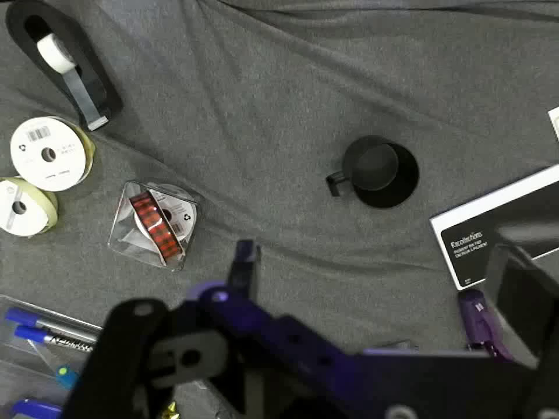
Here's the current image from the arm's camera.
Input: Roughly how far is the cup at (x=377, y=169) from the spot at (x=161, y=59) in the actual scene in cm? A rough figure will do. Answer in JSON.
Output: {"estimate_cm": 32}
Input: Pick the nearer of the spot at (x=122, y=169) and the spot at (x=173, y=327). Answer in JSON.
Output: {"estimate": "spot at (x=173, y=327)"}
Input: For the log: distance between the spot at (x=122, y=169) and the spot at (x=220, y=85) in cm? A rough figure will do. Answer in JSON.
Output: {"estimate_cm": 18}
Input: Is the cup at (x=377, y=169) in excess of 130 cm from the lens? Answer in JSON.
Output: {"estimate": false}
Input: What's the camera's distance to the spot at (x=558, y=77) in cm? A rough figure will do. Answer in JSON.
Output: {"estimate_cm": 57}
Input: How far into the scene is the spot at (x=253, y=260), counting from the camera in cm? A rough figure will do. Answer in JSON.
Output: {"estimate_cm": 14}
